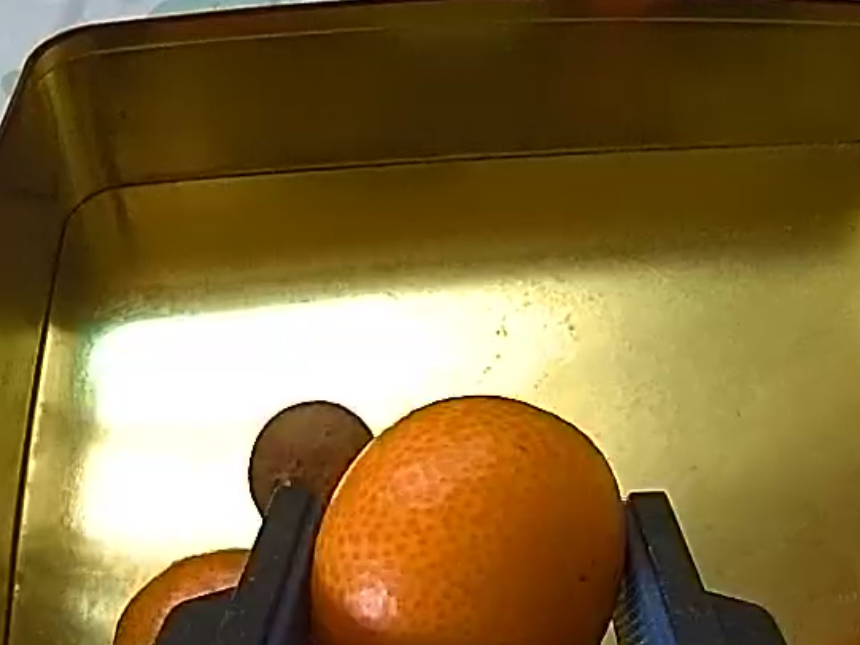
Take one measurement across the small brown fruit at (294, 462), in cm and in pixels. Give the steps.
Actual size ≈ 2.3 cm
Edge pixels: (258, 510), (338, 406)
Size in the image = √((338 - 258)² + (510 - 406)²) = 131 px
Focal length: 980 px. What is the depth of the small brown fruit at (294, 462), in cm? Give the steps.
Distance from the camera = focal length × actual size / size in the image = 980 × 2.3 / 131 = 17.2 cm
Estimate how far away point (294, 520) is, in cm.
10.7
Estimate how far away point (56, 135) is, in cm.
20.8
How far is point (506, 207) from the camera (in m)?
0.239
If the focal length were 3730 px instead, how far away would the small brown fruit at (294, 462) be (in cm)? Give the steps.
Distance from the camera = focal length × actual size / size in the image = 3730 × 2.3 / 131 = 65.5 cm
